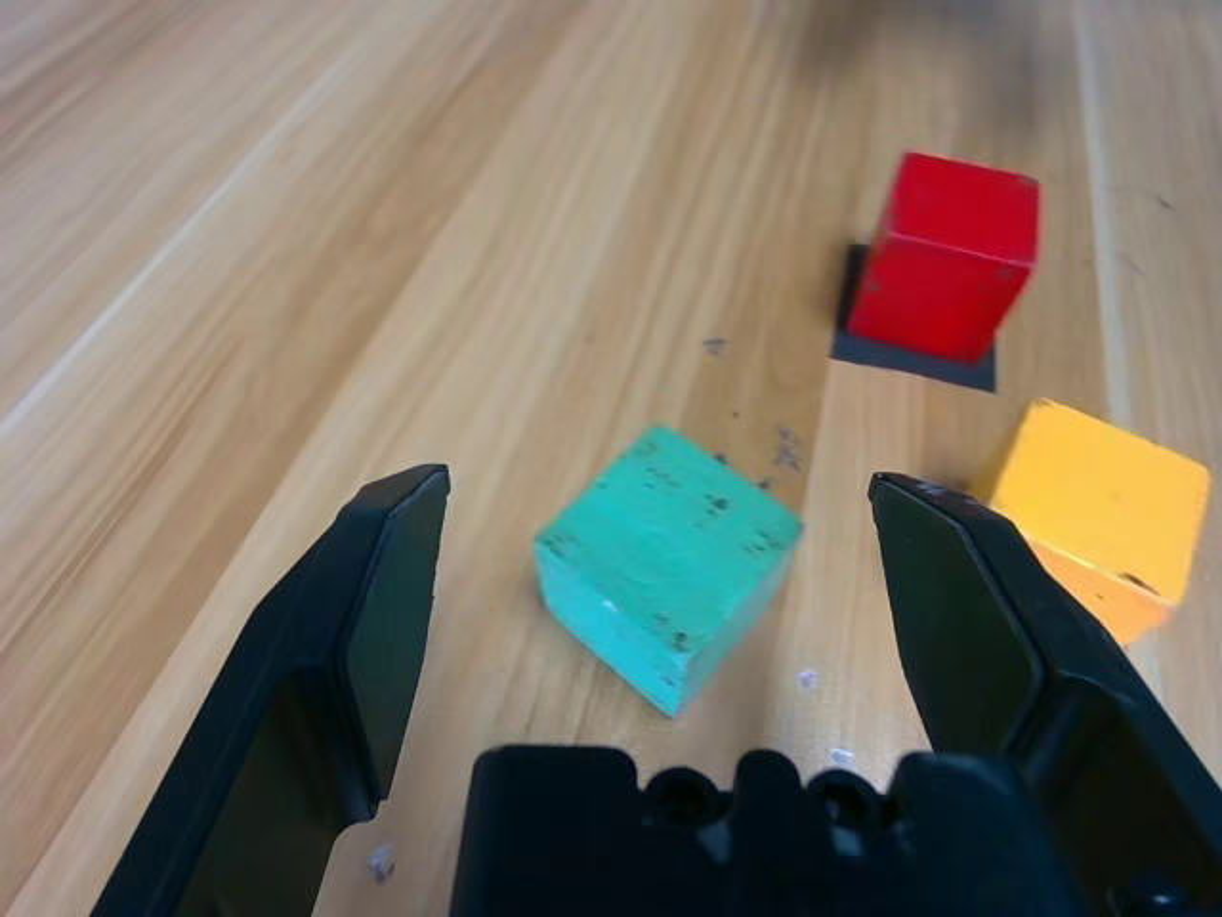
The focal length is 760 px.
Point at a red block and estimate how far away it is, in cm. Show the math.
Position in the image: (951, 253)
Endpoints: (924, 353), (977, 167)
Size in the image = √((977 − 924)² + (353 − 167)²) = 193 px
Physical size ≈ 5.5 cm
Distance from the camera = focal length × physical size / size in the image = 760 × 5.5 / 193 = 21.7 cm
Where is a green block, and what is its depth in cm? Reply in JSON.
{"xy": [663, 562], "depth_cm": 15.0}
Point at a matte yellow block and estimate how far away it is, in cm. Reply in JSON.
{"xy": [1110, 507], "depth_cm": 15.7}
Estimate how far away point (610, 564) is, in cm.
15.0
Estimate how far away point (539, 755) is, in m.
0.06
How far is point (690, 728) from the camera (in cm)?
17.1
